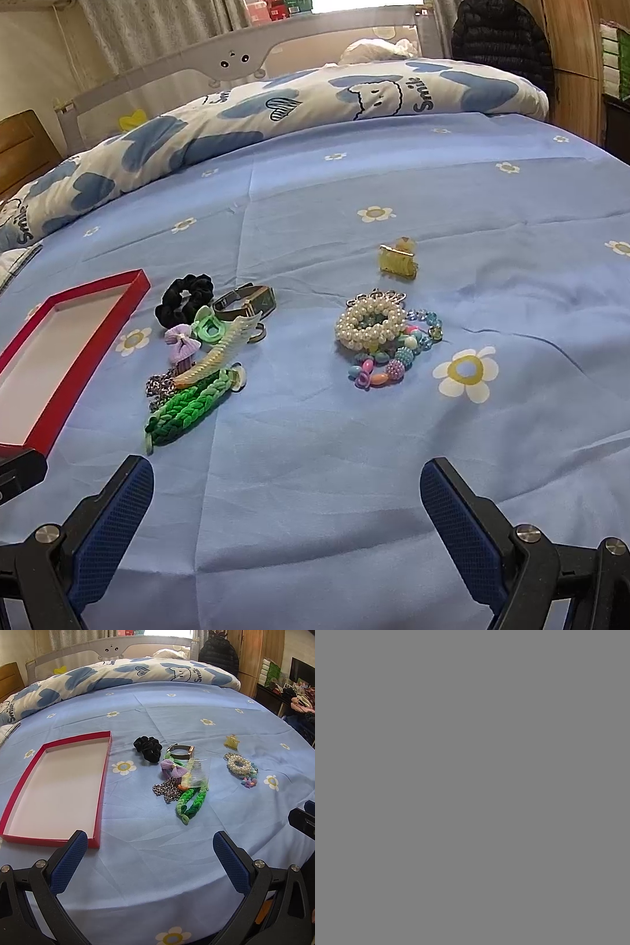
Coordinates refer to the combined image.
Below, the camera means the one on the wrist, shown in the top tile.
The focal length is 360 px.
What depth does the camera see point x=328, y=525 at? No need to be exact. Roughly 16cm.
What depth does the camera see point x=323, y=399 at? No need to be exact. Roughly 24cm.
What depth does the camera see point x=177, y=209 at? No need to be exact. Roughly 66cm.
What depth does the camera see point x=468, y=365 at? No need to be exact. Roughly 22cm.
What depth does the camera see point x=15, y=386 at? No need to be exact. Roughly 34cm.
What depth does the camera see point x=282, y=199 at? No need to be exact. Roughly 56cm.
